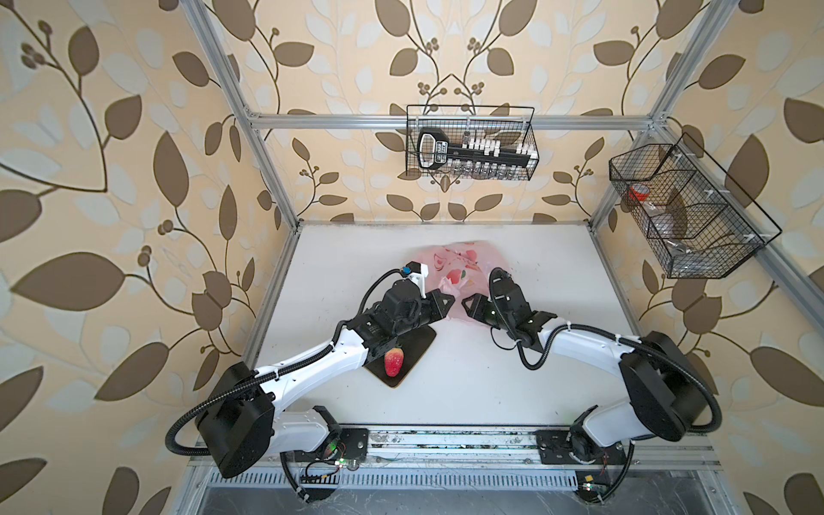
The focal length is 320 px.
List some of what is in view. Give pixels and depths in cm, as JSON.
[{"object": "red capped item in basket", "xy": [640, 191], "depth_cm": 89.5}, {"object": "black tool set in basket", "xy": [435, 150], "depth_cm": 86.0}]
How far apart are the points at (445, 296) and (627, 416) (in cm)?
40.7
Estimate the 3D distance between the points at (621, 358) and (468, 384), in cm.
45.8
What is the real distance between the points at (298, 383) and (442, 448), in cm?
46.6
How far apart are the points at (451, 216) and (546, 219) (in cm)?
37.6
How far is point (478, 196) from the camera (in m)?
1.174
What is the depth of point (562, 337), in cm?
58.9
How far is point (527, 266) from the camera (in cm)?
110.0
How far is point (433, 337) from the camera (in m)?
0.911
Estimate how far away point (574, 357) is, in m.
0.583
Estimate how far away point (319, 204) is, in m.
1.203
